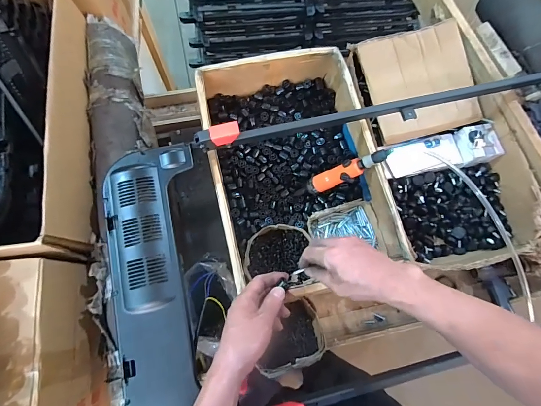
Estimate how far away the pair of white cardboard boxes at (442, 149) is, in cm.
79.0
